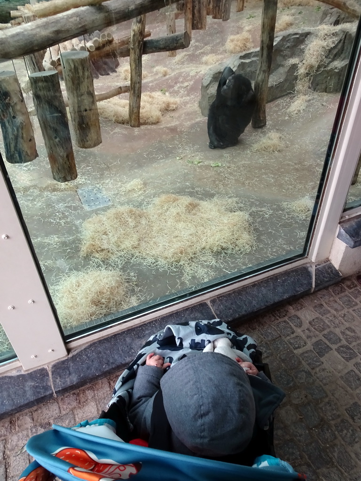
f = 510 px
Question: Measure longest side of the paving stone at (317, 456).
A: 0.11 metres
B: 0.08 metres
C: 0.05 metres
Answer: B

Question: With the gripper opened to 0.2 metres, will the gray knit hat fit between the fingers?
A: No
B: Yes
Answer: B

Question: I need the actual distance from the paving stone at (317, 456) to the gray knit hat at (209, 404), not the on-screen one.
A: 0.52 metres
B: 0.96 metres
Answer: A

Question: What is the distance between the camera and the paving stone at (317, 456)?
A: 5.21 metres
B: 1.26 metres
C: 2.03 metres
D: 3.25 metres
Answer: B

Question: closer one? the gray knit hat / the cow-print blanket
A: the gray knit hat
B: the cow-print blanket
Answer: A

